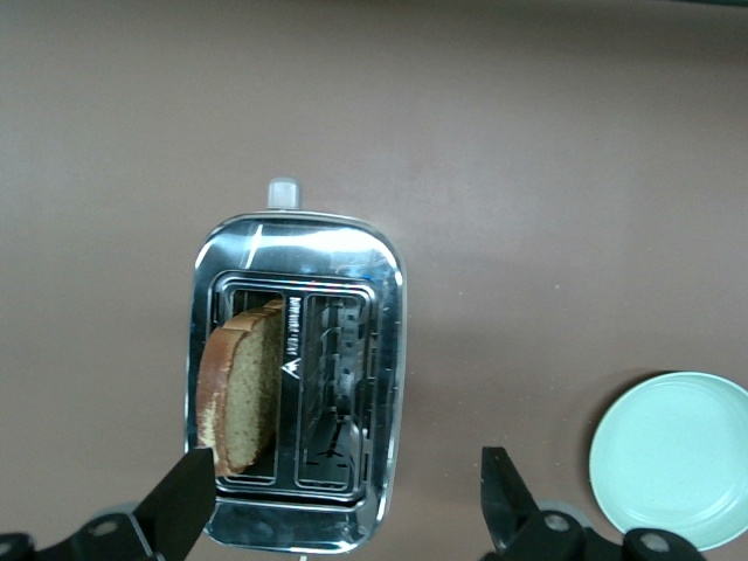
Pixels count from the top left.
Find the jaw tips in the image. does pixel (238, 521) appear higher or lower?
lower

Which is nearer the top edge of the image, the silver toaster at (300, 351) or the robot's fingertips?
the silver toaster at (300, 351)

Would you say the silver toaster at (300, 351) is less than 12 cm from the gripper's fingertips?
no

